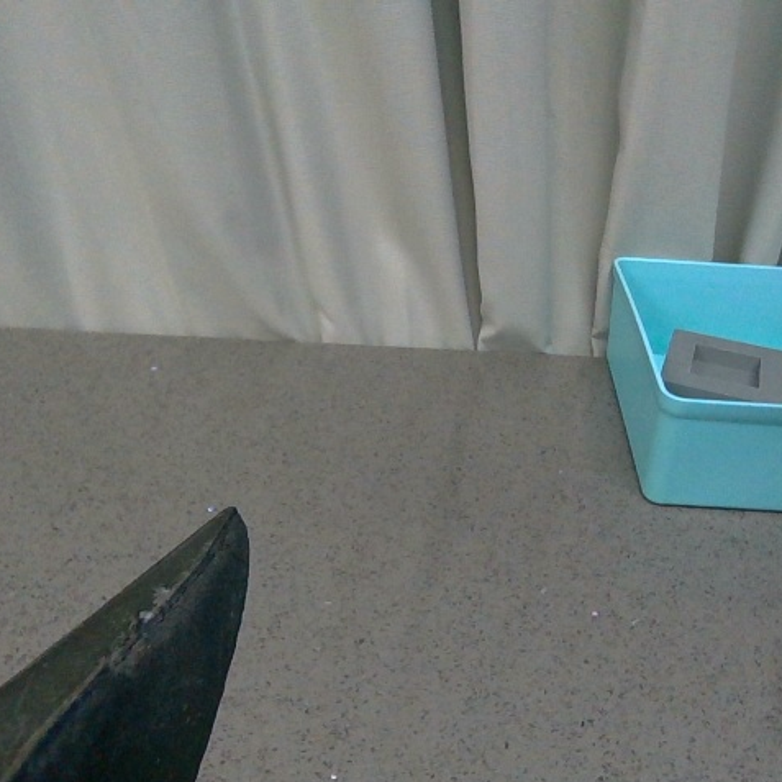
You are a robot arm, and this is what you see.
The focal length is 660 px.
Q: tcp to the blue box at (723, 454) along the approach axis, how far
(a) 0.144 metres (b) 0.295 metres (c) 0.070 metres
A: (b) 0.295 metres
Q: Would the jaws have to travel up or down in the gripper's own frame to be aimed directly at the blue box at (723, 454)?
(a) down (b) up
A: (a) down
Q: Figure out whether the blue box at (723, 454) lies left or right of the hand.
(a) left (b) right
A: (b) right
